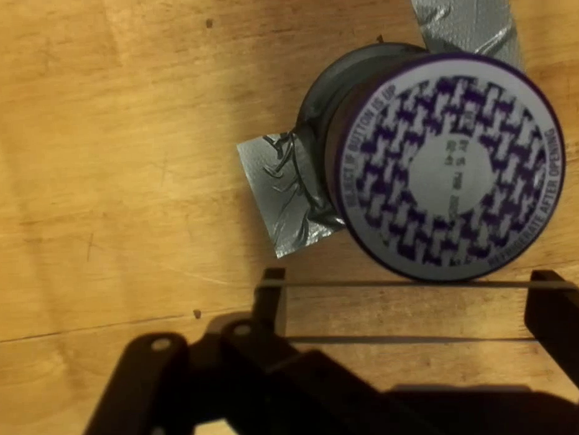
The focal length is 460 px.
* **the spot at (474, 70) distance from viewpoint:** 120 mm
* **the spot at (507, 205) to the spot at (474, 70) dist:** 39 mm
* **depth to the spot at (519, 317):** 277 mm
